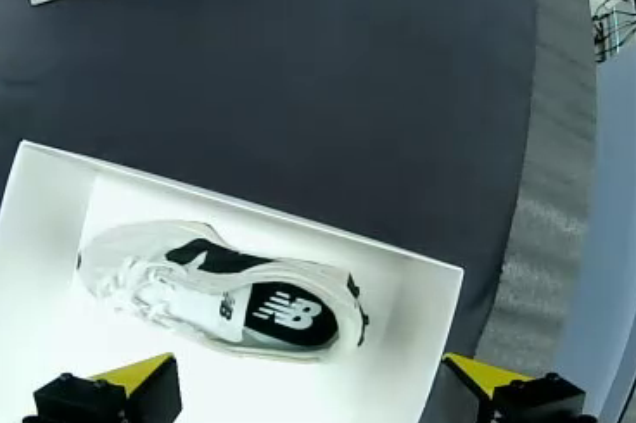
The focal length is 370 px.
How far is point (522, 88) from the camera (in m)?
0.39
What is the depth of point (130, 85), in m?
0.38
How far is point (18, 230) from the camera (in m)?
0.26
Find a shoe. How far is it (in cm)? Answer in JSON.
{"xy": [170, 273], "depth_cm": 29.0}
